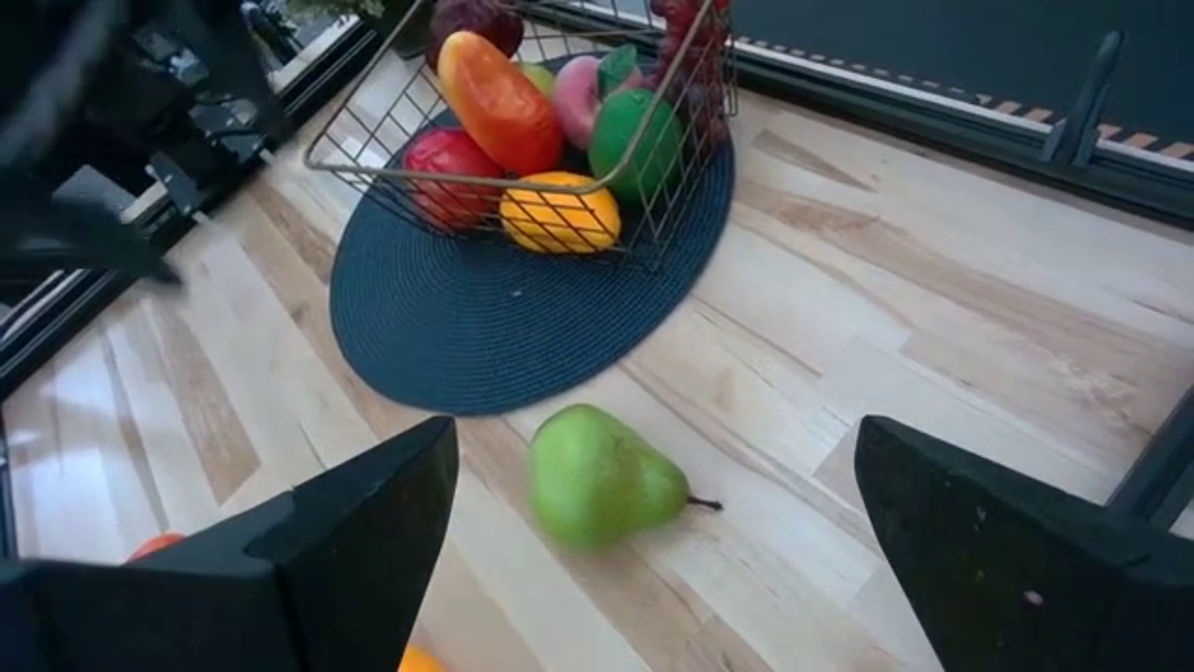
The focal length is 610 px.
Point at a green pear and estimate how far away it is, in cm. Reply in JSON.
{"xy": [607, 484], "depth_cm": 30.4}
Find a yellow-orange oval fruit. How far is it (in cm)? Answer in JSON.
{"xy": [556, 223], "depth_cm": 41.6}
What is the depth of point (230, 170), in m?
0.73
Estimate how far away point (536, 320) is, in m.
0.45
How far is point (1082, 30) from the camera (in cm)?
37.4
